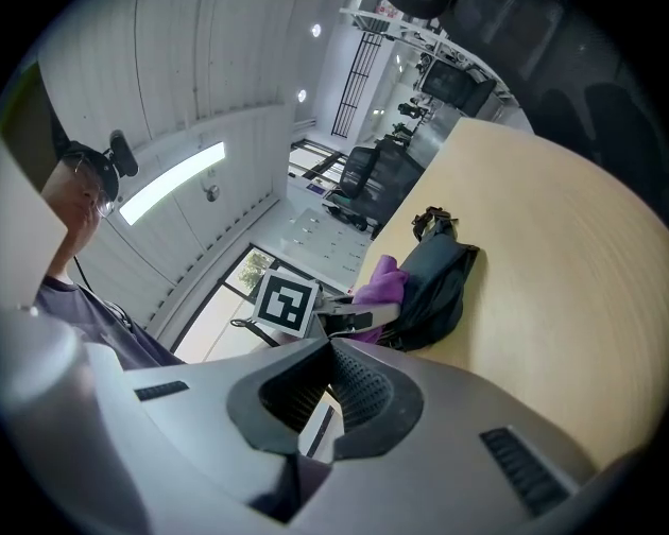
Input: Please determine whether the spot at pixel <418, 344> is closer to the camera than the spot at pixel <311, 147>.
Output: yes
Input: Compute the depth of the spot at pixel <356, 158> in camera coordinates. (Unit: m)
Output: 0.857 meters
Input: Please determine how far apart the spot at pixel <307, 398> and the spot at pixel <356, 158> are. (Unit: m)
Output: 1.083 meters
Input: I wonder if the spot at pixel <413, 165> is further away from the camera than the spot at pixel <307, 398>.
Output: yes
